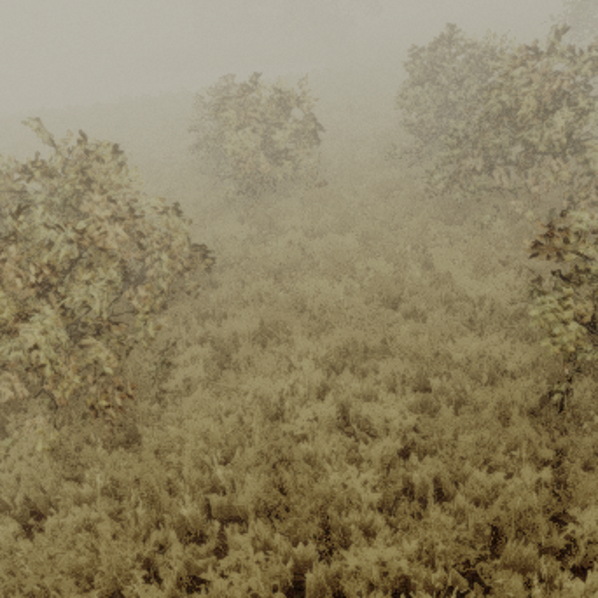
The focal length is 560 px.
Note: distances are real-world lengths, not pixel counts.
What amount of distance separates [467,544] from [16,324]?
452cm

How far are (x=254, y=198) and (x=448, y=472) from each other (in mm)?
7558

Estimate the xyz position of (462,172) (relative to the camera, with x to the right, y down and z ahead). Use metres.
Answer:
(2.99, -2.33, 10.45)

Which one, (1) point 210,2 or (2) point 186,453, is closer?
(2) point 186,453

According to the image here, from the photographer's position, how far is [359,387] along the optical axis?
612cm

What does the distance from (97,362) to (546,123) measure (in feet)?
25.3

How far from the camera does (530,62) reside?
9045 mm

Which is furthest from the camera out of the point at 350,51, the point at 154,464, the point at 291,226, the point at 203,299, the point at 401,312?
the point at 350,51

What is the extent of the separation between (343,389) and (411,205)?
5715mm

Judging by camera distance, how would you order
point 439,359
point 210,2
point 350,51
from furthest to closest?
point 210,2, point 350,51, point 439,359

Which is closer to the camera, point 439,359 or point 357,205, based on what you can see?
point 439,359

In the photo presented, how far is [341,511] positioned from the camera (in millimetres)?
4749

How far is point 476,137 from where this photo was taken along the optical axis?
1031 centimetres

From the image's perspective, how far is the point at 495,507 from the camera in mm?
4192

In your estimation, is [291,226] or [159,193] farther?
[159,193]

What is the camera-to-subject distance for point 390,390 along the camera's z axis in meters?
6.32

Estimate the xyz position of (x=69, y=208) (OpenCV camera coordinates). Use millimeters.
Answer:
(-2911, -1134, 6994)

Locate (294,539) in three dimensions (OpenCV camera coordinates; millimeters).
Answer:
(-43, 1987, 4579)

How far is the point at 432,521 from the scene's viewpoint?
13.7ft

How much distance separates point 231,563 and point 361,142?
1360 cm

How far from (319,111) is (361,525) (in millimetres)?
18572
